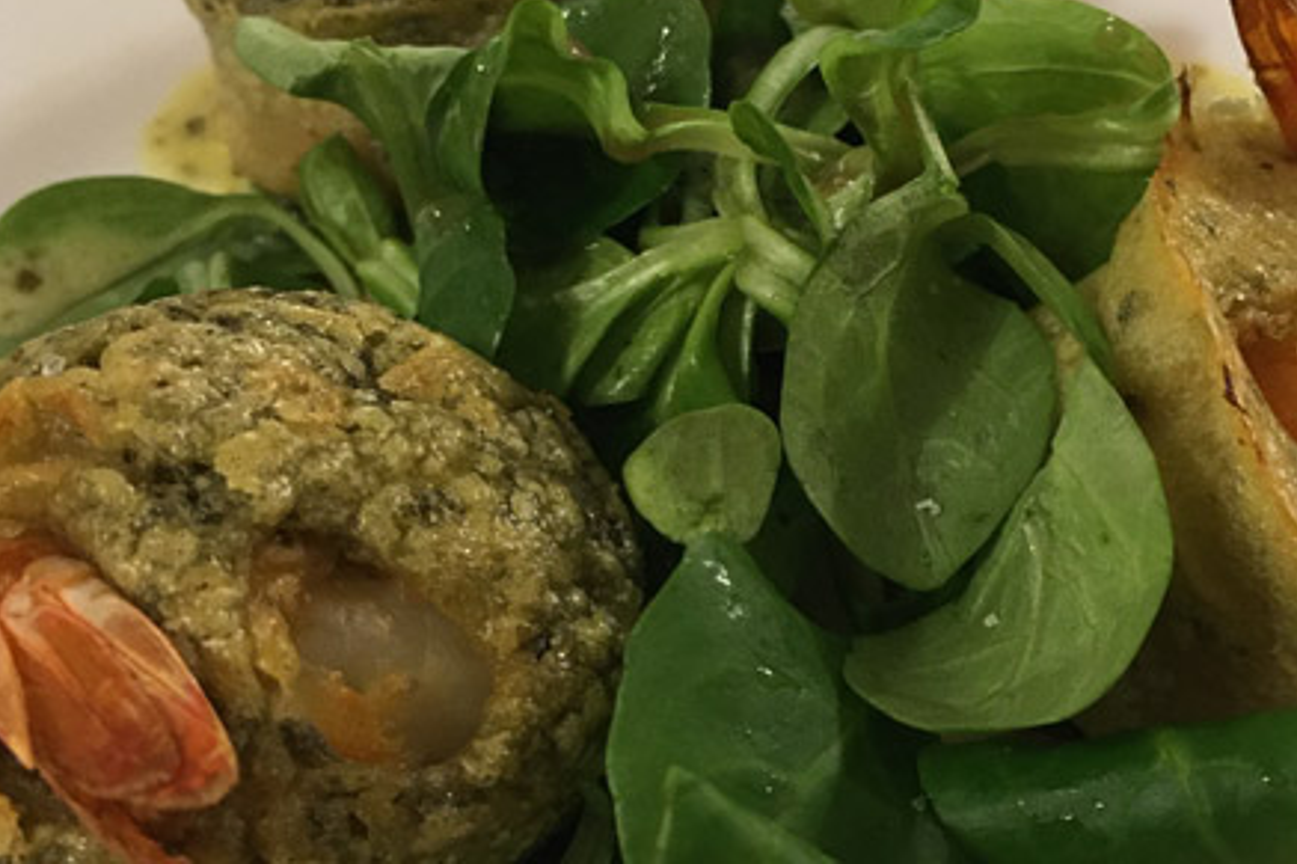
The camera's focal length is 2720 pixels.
In this image, which is closer: point column 461, row 227 or point column 1179, row 1? point column 461, row 227
how far away is point column 850, row 280 from the camera in this shot 24.1 centimeters
What's the range from the camera to the green salad leaf at column 912, row 393? 24.1 centimeters
For this image, determine the depth of point column 737, row 604. 22.3 centimeters
how far is the green salad leaf at column 912, row 393 from point column 850, row 280 in real life 1.1 centimeters
what's the real distance point column 1179, row 1 to point column 737, row 604 14.4 centimeters
